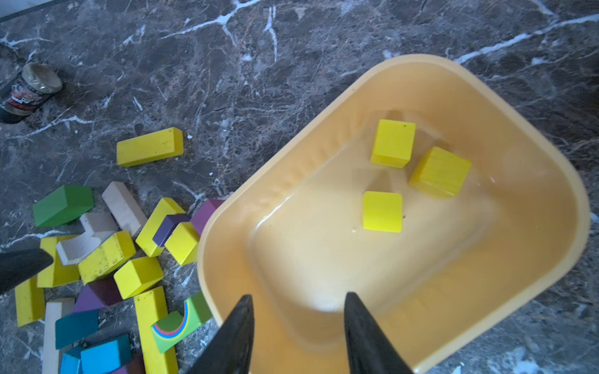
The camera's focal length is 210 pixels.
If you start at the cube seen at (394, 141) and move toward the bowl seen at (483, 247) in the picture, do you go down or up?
down
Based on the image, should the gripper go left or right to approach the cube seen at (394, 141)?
right
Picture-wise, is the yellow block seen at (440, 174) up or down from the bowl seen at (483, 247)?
up
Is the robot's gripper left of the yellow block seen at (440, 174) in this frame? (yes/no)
yes
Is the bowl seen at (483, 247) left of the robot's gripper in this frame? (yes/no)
no
